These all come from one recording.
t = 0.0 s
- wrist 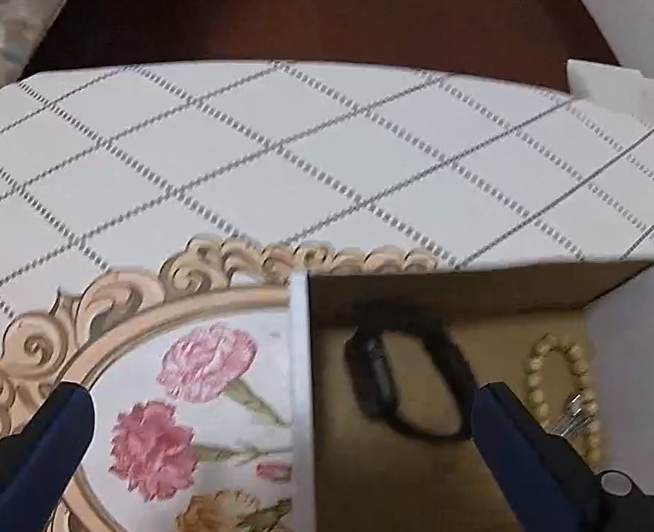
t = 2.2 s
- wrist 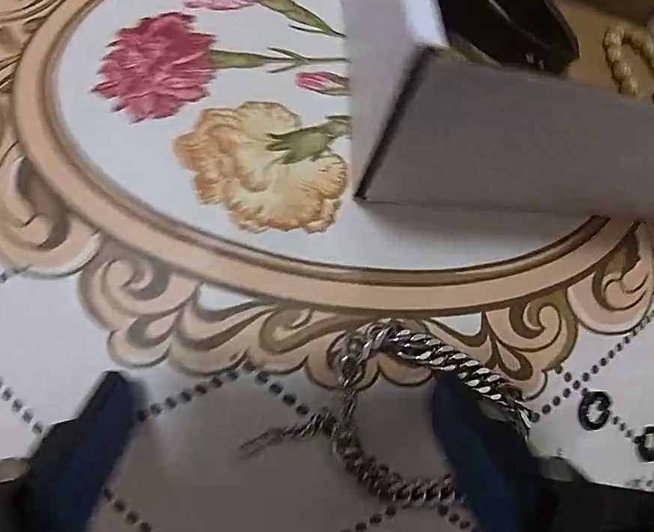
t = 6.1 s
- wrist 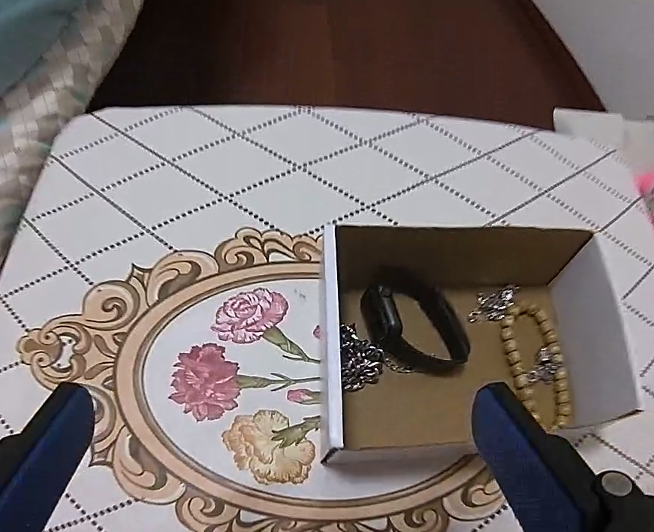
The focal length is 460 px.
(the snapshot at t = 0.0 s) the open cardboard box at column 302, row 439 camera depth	14.1 centimeters
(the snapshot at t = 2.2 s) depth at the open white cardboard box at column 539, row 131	9.4 centimeters
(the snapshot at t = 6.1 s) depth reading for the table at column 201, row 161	35.0 centimeters
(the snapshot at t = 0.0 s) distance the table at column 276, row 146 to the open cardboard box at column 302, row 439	17.5 centimeters
